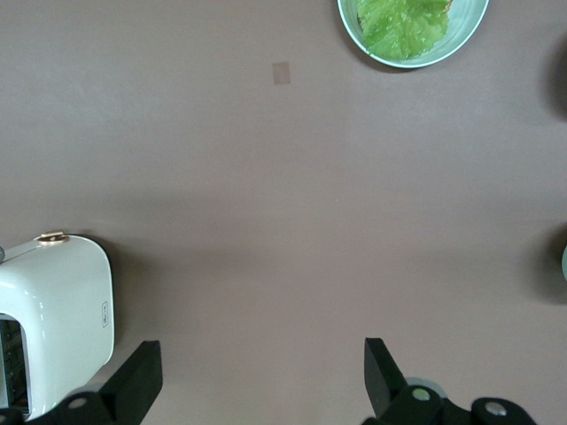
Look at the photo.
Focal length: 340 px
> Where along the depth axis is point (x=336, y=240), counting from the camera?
53.2 cm
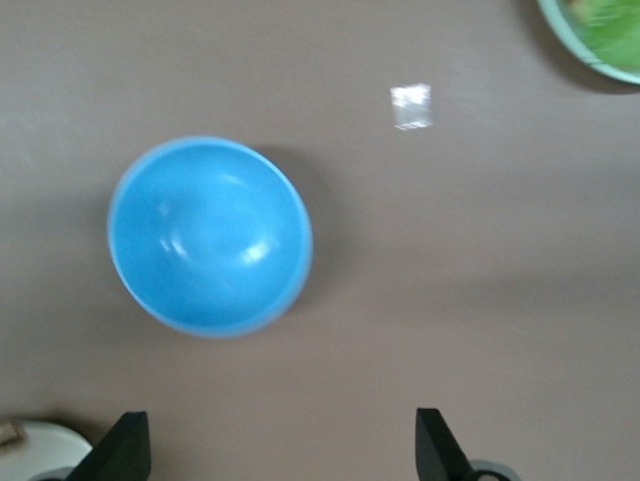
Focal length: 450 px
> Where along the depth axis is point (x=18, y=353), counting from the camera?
36.8 cm
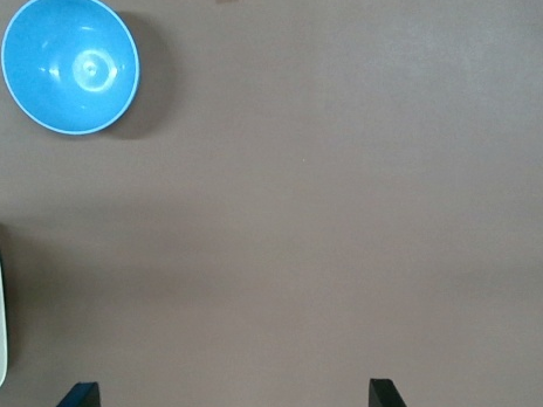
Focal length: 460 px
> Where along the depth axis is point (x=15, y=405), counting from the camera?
56.7 cm
